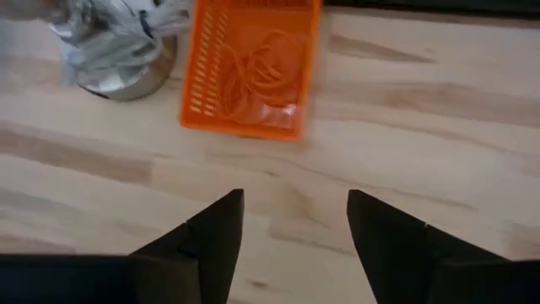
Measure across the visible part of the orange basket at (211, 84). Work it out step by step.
Actual size ≈ 11.4 cm
Edges: (189, 54), (310, 72)
Size in pixels = √((310 − 189)² + (72 − 54)²) = 122 px
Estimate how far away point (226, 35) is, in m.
0.30
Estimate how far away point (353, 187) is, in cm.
27.5
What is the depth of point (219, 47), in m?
0.29
